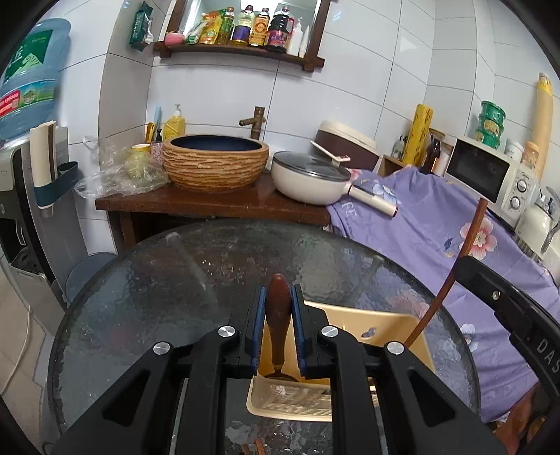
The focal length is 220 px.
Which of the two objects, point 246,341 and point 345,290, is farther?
point 345,290

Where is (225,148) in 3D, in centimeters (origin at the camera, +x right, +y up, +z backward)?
(-22.6, 36.6, -83.3)

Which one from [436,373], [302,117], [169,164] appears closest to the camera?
[436,373]

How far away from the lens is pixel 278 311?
0.109 metres

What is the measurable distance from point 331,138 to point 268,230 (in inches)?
20.31

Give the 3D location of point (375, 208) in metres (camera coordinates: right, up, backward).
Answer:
(0.320, 0.092, -0.665)

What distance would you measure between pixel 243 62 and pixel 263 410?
43.82 inches

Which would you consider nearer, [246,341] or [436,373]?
[246,341]

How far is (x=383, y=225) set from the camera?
2.166 ft

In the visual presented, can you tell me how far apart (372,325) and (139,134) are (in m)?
1.070

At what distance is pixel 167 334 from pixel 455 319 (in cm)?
70.8

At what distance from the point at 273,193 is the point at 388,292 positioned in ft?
1.625

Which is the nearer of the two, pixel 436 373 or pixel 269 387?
pixel 269 387

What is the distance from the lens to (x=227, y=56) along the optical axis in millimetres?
685

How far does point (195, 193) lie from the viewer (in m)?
0.633

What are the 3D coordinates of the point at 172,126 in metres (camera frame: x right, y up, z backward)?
(-0.460, 0.469, -0.755)

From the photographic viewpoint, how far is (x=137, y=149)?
0.682m

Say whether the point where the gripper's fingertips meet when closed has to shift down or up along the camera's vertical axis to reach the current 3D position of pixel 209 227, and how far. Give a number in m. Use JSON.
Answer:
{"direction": "up", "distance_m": 0.055}

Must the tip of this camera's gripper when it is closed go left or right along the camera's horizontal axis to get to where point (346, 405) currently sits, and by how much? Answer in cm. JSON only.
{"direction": "right", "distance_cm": 1.9}

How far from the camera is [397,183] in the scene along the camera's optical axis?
0.884m

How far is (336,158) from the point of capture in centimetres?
70.4

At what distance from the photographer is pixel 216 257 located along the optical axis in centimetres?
42.1

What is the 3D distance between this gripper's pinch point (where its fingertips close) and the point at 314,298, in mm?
266

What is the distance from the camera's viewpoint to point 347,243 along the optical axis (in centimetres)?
56.4

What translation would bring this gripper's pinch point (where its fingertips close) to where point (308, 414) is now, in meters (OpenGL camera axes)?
(0.032, -0.163, -0.044)

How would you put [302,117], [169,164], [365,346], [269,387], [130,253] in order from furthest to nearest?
[302,117] > [169,164] > [130,253] > [269,387] > [365,346]

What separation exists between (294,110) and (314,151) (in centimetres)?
22.2
